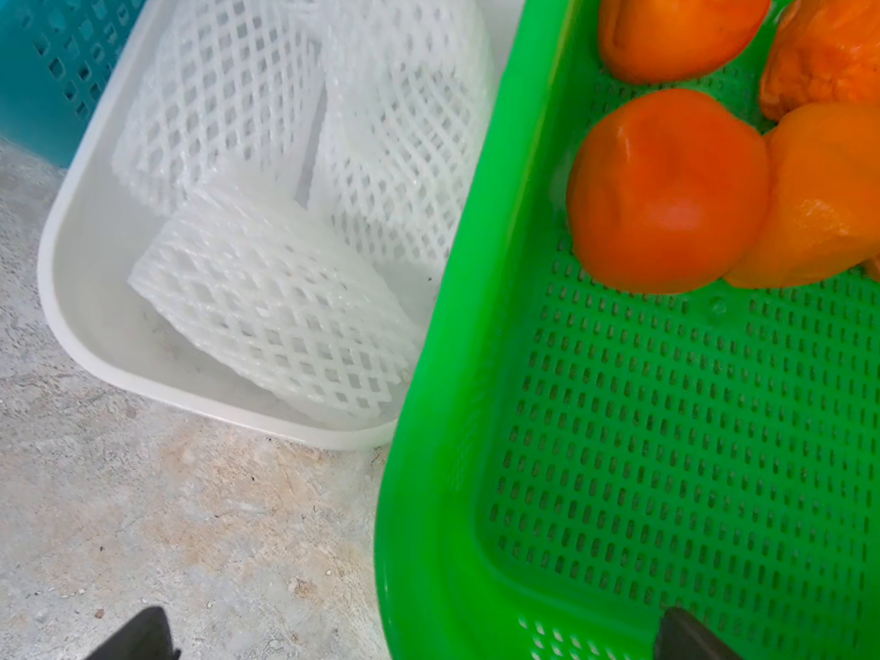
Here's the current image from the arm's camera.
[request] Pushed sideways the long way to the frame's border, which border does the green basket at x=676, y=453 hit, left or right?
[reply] Left.
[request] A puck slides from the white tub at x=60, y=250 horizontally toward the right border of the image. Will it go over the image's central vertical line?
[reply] Yes.
